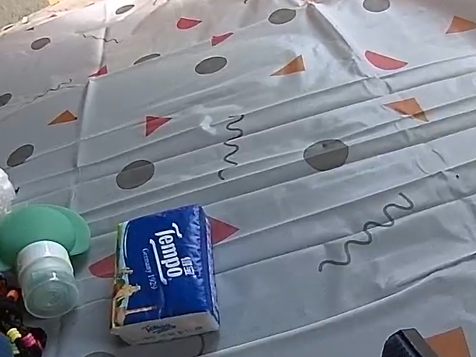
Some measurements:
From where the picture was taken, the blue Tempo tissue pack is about 0.233m away.
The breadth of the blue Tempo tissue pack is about 0.055m.
